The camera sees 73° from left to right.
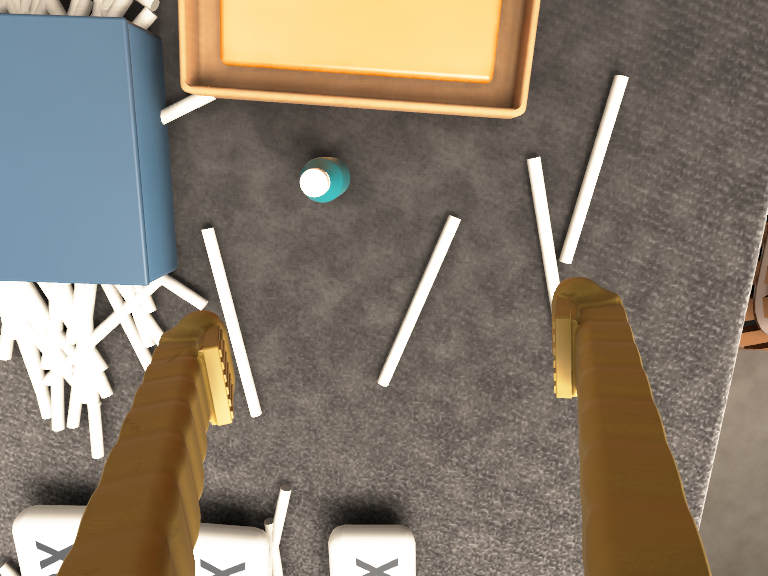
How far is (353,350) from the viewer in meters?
0.69

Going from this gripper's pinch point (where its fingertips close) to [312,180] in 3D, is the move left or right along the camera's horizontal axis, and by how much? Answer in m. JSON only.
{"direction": "left", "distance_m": 0.073}

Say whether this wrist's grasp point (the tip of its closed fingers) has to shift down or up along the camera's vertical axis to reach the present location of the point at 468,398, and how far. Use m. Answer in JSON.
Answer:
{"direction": "down", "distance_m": 0.129}

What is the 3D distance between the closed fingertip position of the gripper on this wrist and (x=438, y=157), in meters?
0.44

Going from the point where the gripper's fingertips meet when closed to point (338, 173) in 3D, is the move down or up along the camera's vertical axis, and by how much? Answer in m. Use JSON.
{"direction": "up", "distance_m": 0.143}

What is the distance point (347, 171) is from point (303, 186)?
4.44 inches

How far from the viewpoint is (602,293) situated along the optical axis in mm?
206

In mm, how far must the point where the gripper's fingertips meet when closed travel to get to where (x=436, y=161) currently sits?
435

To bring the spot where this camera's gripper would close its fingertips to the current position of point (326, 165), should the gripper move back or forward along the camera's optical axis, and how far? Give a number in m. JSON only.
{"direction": "forward", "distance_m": 0.307}

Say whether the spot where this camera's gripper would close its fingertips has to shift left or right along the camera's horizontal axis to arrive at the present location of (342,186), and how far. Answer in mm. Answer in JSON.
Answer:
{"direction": "left", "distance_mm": 47}

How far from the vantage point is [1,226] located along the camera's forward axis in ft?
1.88

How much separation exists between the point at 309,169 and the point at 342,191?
83mm

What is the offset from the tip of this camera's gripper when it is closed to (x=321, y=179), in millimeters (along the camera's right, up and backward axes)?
(-64, 128, -273)

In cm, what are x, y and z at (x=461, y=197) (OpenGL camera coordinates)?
(9.5, 11.1, -63.6)

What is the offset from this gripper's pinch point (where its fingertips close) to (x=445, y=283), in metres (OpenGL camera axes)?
(0.077, 0.028, -0.431)

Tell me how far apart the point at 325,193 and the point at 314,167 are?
2.9 cm

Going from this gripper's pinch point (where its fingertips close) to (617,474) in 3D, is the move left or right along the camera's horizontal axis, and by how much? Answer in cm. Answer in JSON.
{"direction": "right", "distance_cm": 4.3}

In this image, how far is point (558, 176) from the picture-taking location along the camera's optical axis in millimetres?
626

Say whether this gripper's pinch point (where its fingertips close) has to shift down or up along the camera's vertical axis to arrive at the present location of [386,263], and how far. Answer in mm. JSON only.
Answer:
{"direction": "up", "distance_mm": 53}

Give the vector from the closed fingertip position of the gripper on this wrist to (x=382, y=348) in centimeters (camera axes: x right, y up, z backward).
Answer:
(-0.4, -5.9, -45.6)
